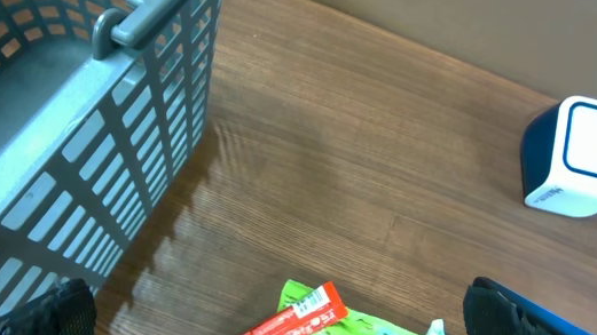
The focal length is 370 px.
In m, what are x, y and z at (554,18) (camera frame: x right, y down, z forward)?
(0.319, -0.186, 0.475)

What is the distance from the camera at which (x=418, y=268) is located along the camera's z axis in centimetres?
41.6

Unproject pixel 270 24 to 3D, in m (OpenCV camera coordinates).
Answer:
(-0.040, -0.207, 0.535)

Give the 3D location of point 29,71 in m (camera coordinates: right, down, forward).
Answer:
(-0.311, -0.111, 0.411)

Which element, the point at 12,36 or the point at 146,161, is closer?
the point at 146,161

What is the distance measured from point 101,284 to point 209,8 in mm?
248

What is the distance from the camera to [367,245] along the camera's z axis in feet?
1.370

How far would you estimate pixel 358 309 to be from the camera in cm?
38.6

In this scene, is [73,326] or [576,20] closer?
[73,326]

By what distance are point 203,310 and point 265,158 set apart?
180 mm

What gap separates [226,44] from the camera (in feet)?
1.660

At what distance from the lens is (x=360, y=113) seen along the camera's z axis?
0.493 metres

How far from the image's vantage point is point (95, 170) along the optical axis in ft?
0.649

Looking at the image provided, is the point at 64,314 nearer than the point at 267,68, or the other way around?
the point at 64,314

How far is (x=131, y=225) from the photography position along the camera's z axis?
0.311 metres

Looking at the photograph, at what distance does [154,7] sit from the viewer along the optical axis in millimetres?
165

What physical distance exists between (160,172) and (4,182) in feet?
0.599

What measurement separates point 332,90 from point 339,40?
9.4 cm

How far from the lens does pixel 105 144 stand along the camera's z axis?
0.635 ft

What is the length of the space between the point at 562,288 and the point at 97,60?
51.4 centimetres

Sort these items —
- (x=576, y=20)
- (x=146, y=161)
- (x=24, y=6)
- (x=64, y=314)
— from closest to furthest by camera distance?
1. (x=64, y=314)
2. (x=146, y=161)
3. (x=24, y=6)
4. (x=576, y=20)

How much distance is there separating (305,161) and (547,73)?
0.380 m

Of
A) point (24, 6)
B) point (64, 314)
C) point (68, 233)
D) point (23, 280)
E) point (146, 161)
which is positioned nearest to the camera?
point (64, 314)
